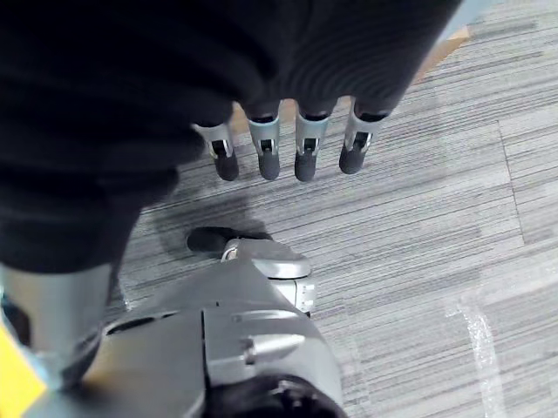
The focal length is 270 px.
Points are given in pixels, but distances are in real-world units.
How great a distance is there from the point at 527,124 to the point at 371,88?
0.756 metres

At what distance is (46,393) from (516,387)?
0.897 meters

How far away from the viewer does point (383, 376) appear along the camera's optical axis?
60.6 cm

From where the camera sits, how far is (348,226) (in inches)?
22.99

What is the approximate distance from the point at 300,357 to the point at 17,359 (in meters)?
0.408

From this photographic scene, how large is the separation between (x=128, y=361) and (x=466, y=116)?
2.410 ft

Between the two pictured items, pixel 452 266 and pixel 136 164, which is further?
pixel 452 266

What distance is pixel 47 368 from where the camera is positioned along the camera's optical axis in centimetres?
7.9

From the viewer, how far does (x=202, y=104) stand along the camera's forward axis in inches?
2.52

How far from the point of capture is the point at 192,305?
6.91 inches

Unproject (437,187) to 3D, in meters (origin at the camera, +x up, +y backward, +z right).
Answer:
(0.076, -0.594, 0.367)

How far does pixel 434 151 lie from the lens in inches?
23.20

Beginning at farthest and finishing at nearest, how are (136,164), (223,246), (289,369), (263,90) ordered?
(223,246) → (289,369) → (263,90) → (136,164)

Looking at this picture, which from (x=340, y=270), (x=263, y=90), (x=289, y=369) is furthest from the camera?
(x=340, y=270)

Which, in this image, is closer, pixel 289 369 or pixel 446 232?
pixel 289 369

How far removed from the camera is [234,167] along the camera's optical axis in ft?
0.682

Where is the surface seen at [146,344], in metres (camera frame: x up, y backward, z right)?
(-0.061, -0.140, -0.060)

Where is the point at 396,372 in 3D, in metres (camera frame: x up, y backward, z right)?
(-0.327, -0.608, 0.286)

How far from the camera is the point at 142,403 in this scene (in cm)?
10.5

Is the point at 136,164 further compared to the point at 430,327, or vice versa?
the point at 430,327

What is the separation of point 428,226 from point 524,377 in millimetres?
425

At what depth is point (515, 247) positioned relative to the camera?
610 mm

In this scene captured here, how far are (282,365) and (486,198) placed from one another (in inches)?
26.83
